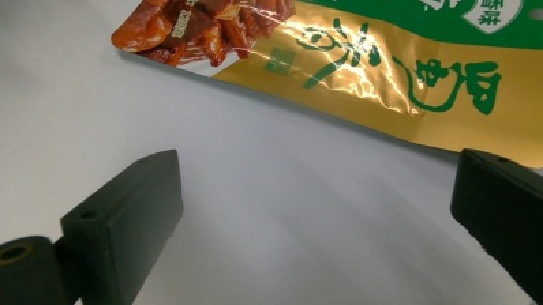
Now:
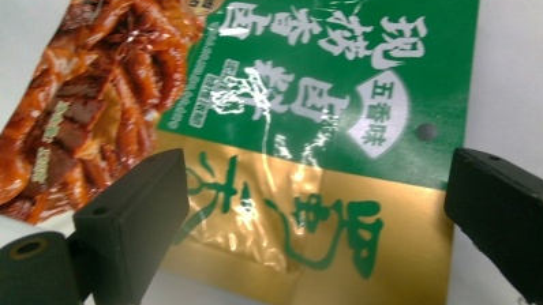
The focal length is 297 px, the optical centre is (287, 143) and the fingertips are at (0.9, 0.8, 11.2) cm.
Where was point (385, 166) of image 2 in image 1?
[501, 38]
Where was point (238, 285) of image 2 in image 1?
[363, 123]
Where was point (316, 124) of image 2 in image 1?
[435, 10]
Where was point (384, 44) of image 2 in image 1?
out of view
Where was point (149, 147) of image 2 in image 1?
[287, 13]
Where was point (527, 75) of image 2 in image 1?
out of view
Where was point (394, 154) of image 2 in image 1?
[509, 30]
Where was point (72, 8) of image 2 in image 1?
out of view
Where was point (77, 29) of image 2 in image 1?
out of view
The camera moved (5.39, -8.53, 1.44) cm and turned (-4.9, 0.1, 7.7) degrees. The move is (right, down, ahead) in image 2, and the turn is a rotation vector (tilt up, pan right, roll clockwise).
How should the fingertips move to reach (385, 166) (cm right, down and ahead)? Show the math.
Match in image 1: (501, 38)
Lens distortion: small
With the camera's turn undone = (501, 38) rotated by (4.9, -0.1, -7.7) degrees = (490, -21)
Parallax in y = -21 - 166 = -187 px
Pixels from centre = -21 - 143 = -164 px
Depth = (focal length * move down - pixels from centre * move ahead) / parallax = (297 * (-8.53) - (-164) * 1.44) / (-187) = (-2533.41 - (-236.16)) / (-187) = -2297.25 / (-187) = 12.3 cm
Right of the camera = (x - centre x) * depth / focal length = (385 - 287) * 12.3 / 297 = 4.1 cm
Down from the camera = (y - centre y) * depth / focal length = (166 - 143) * 12.3 / 297 = 1.0 cm
Offset = (right, down, depth) - fingertips = (4.1, 1.0, 12.3) - (0.9, 0.8, 11.2) = (3.2, 0.2, 1.1) cm
Would the fingertips close on that exact spot? maybe
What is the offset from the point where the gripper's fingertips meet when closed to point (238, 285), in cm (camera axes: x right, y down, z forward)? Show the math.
Match in image 1: (363, 123)
Lens distortion: small
With the camera's turn undone = (363, 123) rotated by (4.9, -0.1, -7.7) degrees = (358, 87)
Parallax in y = 87 - 285 = -198 px
Pixels from centre = 87 - 143 = -56 px
Depth = (focal length * move down - pixels from centre * move ahead) / parallax = (297 * (-8.53) - (-56) * 1.44) / (-198) = (-2533.41 - (-80.64)) / (-198) = -2452.77 / (-198) = 12.4 cm
Right of the camera = (x - centre x) * depth / focal length = (238 - 287) * 12.4 / 297 = -2.0 cm
Down from the camera = (y - centre y) * depth / focal length = (285 - 143) * 12.4 / 297 = 5.9 cm
Offset = (right, down, depth) - fingertips = (-2.0, 5.9, 12.4) - (0.9, 0.8, 11.2) = (-2.9, 5.1, 1.2) cm
Would the fingertips close on that exact spot? no
